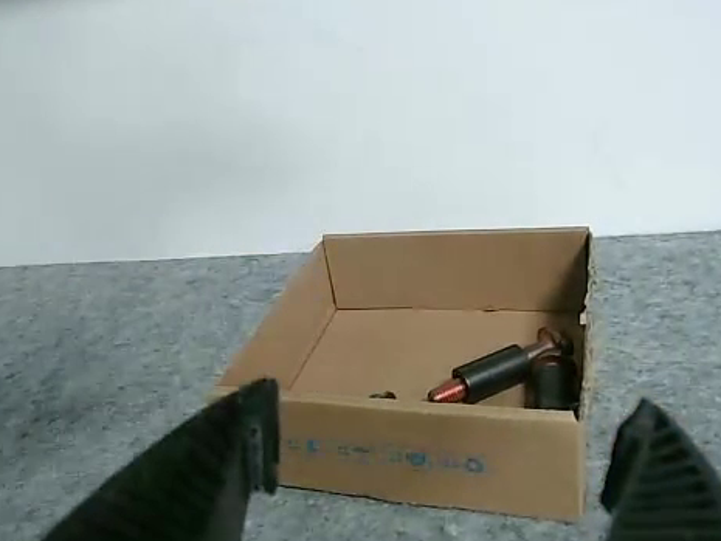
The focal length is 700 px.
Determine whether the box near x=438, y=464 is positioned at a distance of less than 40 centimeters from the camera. Yes
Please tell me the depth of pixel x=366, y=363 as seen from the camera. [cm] It's roughly 38.0 centimeters from the lens.
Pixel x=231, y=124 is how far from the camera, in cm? It's roughly 48.6 centimeters from the lens.
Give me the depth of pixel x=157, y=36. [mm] It's roughly 465 millimeters from the lens.
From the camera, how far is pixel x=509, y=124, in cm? 44.4 centimeters.
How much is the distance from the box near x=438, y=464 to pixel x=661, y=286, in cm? About 19.9 centimeters, straight-line.
